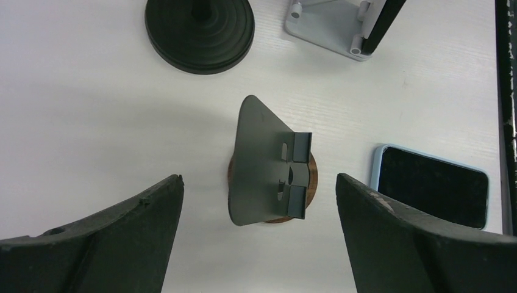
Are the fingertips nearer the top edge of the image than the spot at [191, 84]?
No.
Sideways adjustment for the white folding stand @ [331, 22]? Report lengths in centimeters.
Looks like 8.5 cm to the right.
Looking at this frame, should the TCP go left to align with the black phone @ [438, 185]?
No
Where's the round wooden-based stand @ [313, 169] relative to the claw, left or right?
For the round wooden-based stand @ [313, 169], it's right.
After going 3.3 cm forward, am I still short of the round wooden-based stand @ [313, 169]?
Yes
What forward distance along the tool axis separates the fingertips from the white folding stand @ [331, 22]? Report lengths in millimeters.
230 mm along the approach axis.
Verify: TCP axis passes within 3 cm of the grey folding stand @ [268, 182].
Yes
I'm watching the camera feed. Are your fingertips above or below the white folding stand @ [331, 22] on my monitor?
The fingertips appear below the white folding stand @ [331, 22] in the camera image.
